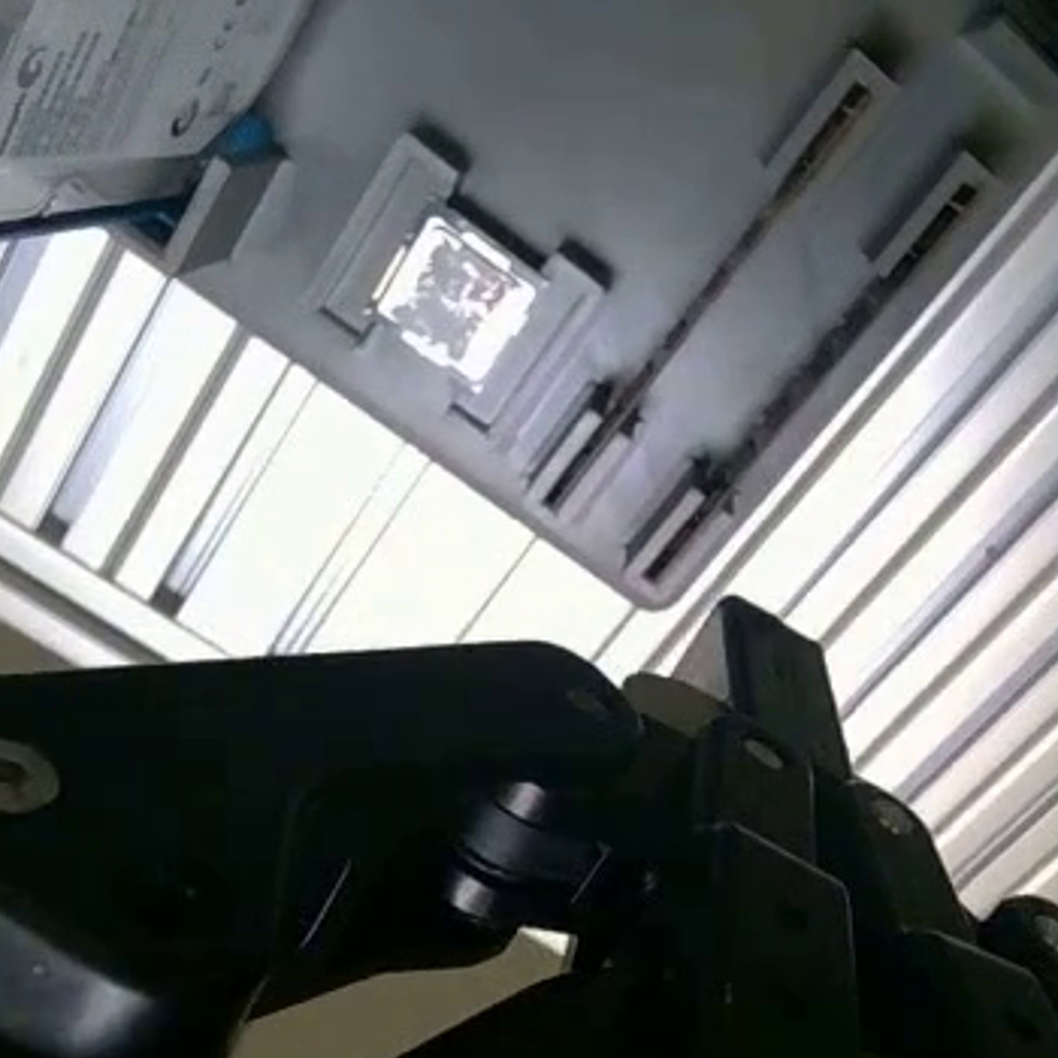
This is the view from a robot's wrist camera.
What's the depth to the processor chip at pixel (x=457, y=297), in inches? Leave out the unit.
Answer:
13
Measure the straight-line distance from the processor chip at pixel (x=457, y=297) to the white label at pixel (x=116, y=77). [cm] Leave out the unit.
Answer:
10
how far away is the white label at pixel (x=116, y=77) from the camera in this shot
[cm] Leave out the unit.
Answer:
23
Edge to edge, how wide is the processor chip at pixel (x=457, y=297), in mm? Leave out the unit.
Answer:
36
